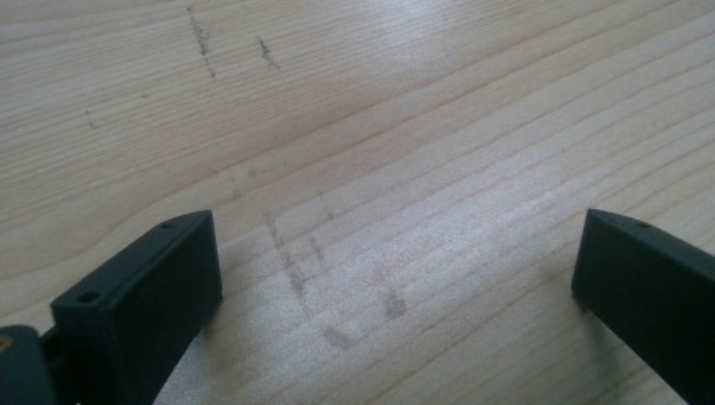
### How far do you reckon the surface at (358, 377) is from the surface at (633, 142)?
11.7 centimeters

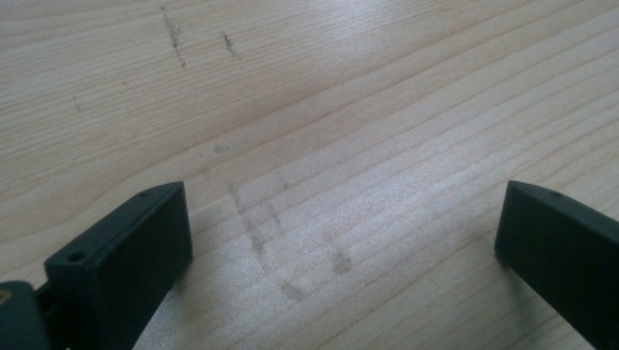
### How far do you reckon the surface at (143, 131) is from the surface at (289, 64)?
6.5 centimeters

